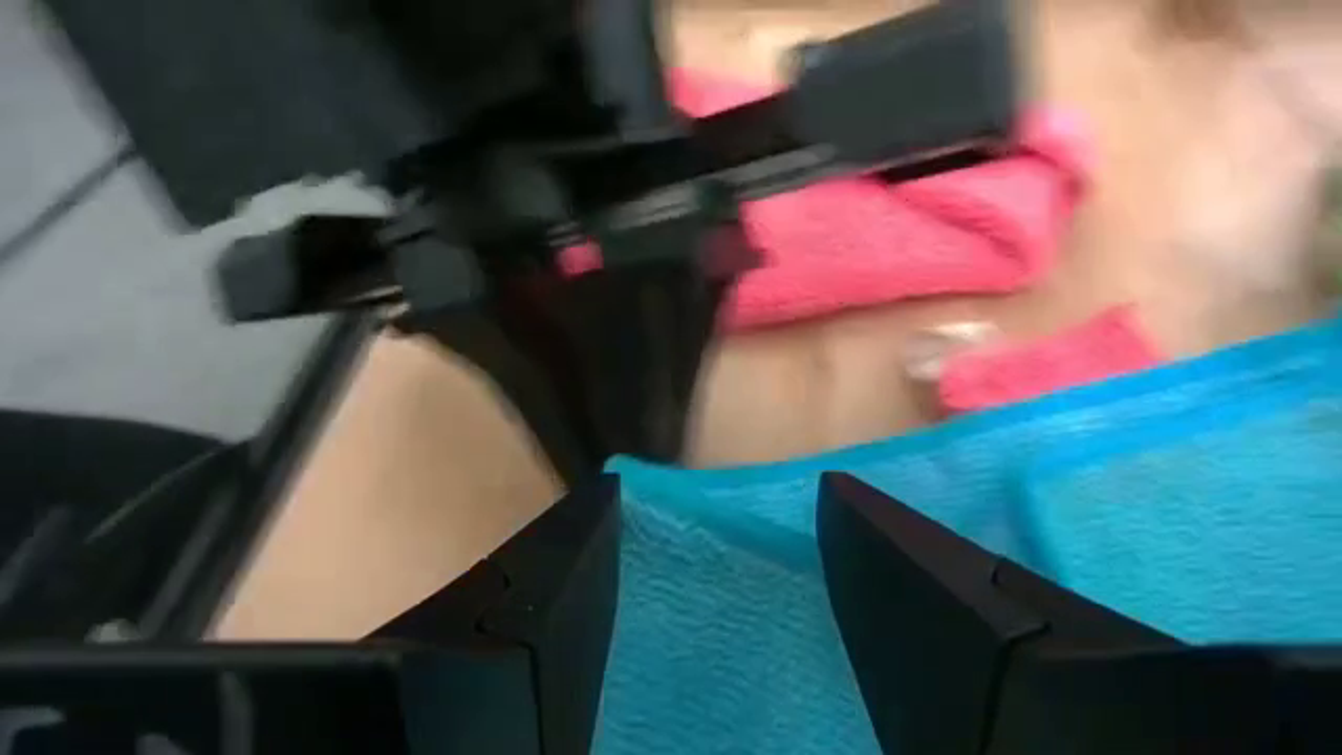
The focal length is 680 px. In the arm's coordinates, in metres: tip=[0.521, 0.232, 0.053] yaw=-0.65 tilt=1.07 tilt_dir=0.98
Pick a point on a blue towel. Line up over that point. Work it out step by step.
Blue towel: at (728, 674)
Going straight down, the gripper lands at: (738, 620)
Gap right in the image ≈ -0.003 m
Gap up in the image ≈ -0.011 m
Image right, in the arm's axes = (cos(yaw), sin(yaw)) = (cos(-0.65), sin(-0.65)) = (0.796, -0.605)
Image up, in the arm's axes = (-sin(yaw), cos(yaw)) = (0.605, 0.796)
Move = gap right × image right + gap up × image up = -0.003 × (0.796, -0.605) + (-0.011) × (0.605, 0.796) = (-0.009, -0.007) m
New position = tip + move = (0.521, 0.232) + (-0.009, -0.007) = (0.512, 0.225) m
Distance to move = √((-0.009)² + (-0.007)²) = 0.011 m
Already lined up (within 0.02 m)? 0.011 < 0.02, so yes
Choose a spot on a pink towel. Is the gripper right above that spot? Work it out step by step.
Pink towel: at (994, 376)
Going straight down, the gripper lands at: (738, 620)
Gap right in the image ≈ 0.074 m
Gap up in the image ≈ 0.065 m
Image right, in the arm's axes = (cos(yaw), sin(yaw)) = (cos(-0.65), sin(-0.65)) = (0.796, -0.605)
Image up, in the arm's axes = (-sin(yaw), cos(yaw)) = (0.605, 0.796)
Move = gap right × image right + gap up × image up = 0.074 × (0.796, -0.605) + 0.065 × (0.605, 0.796) = (0.098, 0.007) m
New position = tip + move = (0.521, 0.232) + (0.098, 0.007) = (0.619, 0.239) m
Distance to move = √(0.098² + 0.007²) = 0.098 m
Lined up (within 0.02 m)? 0.098 ≥ 0.02, so no
